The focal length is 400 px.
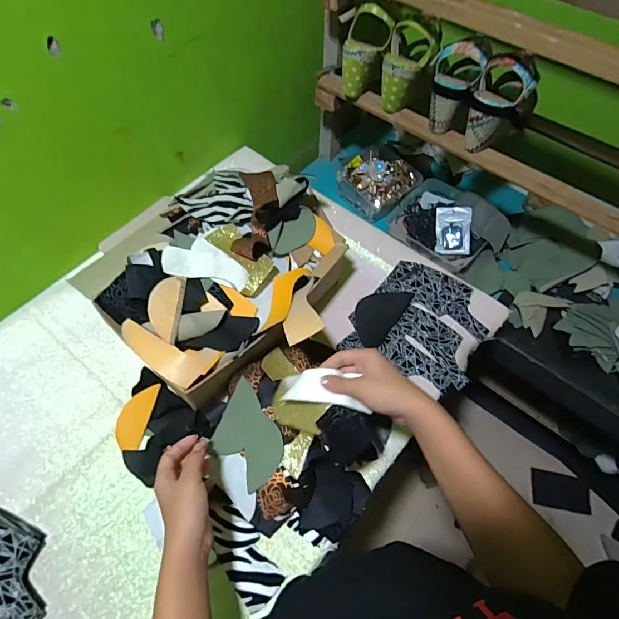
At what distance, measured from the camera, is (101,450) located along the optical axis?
55.0 cm

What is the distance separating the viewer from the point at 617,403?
715mm

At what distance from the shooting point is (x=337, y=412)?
43.3cm

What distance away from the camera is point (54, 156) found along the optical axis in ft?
1.819

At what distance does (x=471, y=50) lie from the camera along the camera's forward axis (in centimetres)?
59.5

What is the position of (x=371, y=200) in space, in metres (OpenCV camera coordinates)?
(0.138, -0.244, 0.889)

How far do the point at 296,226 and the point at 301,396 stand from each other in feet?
0.933

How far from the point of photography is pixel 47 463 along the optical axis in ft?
1.764

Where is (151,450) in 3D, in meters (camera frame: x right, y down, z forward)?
(-0.211, 0.187, 0.531)

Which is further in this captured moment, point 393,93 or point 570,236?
point 570,236

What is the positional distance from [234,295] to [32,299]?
362 millimetres

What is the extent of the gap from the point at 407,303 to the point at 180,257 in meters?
0.366

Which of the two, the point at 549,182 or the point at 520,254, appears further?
the point at 520,254

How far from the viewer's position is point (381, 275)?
698 mm

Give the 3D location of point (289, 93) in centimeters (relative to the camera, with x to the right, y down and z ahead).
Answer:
(-4.2, -44.9, 83.1)

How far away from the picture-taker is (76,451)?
0.546 metres

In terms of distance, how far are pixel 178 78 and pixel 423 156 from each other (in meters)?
0.650

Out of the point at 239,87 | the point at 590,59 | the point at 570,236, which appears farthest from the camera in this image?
the point at 570,236

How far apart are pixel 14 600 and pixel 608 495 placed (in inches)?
58.37

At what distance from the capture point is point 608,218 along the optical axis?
2.065 feet

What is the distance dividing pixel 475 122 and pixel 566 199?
0.630 ft

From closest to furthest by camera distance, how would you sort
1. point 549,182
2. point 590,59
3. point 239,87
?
point 590,59
point 549,182
point 239,87
